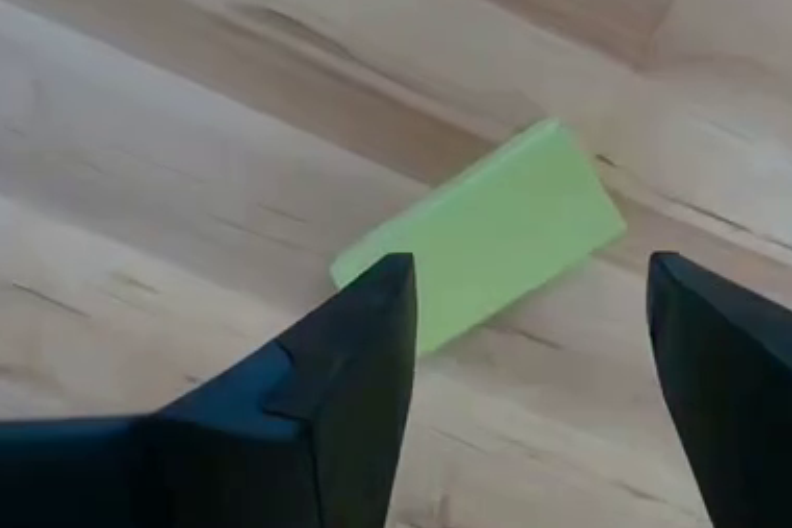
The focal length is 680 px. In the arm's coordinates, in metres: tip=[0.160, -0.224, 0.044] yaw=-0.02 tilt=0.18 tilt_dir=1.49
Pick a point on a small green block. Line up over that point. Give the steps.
Small green block: at (484, 238)
Spot straight below the gripper: (521, 216)
Gap right in the picture ≈ -0.008 m
Gap up in the picture ≈ -0.005 m
Picture right, in the arm's axes = (cos(yaw), sin(yaw)) = (cos(-0.02), sin(-0.02)) = (1.000, -0.020)
Picture up, in the arm's axes = (-sin(yaw), cos(yaw)) = (0.020, 1.000)
Move = gap right × picture right + gap up × picture up = -0.008 × (1.000, -0.020) + (-0.005) × (0.020, 1.000) = (-0.008, -0.005) m
Target = tip + move = (0.160, -0.224) + (-0.008, -0.005) = (0.152, -0.229) m
Distance to move = √((-0.008)² + (-0.005)²) = 0.009 m
Lined up to begin with (within 0.02 m)? 0.009 < 0.02, so yes
